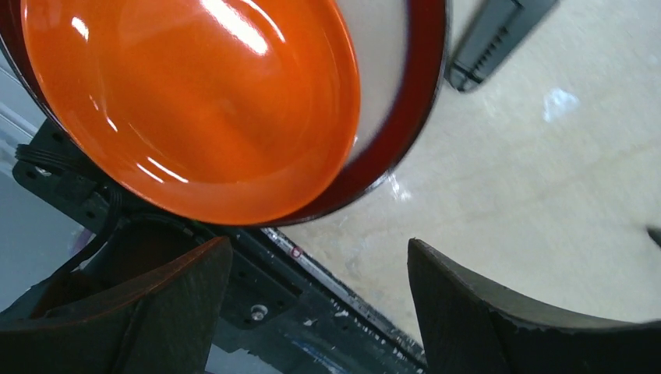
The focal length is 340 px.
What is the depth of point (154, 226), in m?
0.217
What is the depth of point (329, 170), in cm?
17.4
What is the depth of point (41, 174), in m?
0.213
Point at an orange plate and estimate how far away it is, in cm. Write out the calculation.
Location: (200, 89)
Endpoints: (54, 112), (358, 112)
Size in the image = 358 − 54 = 304 px
Actual size ≈ 14.8 cm
Depth = focal length × actual size ÷ size in the image = 340 × 14.8 ÷ 304 = 16.6 cm
